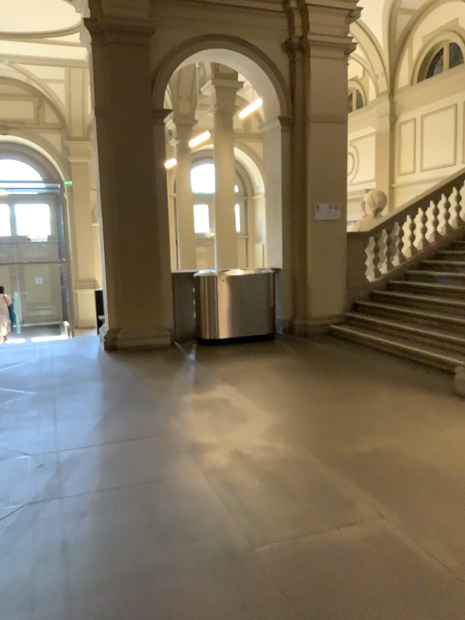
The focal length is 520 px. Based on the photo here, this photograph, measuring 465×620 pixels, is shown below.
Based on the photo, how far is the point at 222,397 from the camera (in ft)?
15.5

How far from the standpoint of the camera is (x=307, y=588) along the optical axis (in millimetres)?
2141

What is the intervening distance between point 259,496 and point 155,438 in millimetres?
1148

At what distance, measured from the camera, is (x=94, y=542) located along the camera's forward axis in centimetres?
251

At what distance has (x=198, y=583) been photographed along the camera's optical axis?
2195 millimetres

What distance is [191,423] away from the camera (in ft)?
13.4

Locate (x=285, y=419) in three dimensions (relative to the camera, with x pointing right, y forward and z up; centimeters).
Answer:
(42, 415, -88)

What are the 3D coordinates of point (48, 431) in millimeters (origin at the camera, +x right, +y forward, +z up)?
(-1428, 4020, -949)

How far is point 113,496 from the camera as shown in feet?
9.69

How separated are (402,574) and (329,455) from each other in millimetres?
1234

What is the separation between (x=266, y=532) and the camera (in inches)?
101

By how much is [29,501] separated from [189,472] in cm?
93

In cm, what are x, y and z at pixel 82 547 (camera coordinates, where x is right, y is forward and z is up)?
(-72, 247, -114)

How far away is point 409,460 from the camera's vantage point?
3.34 metres

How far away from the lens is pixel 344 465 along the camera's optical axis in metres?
3.29
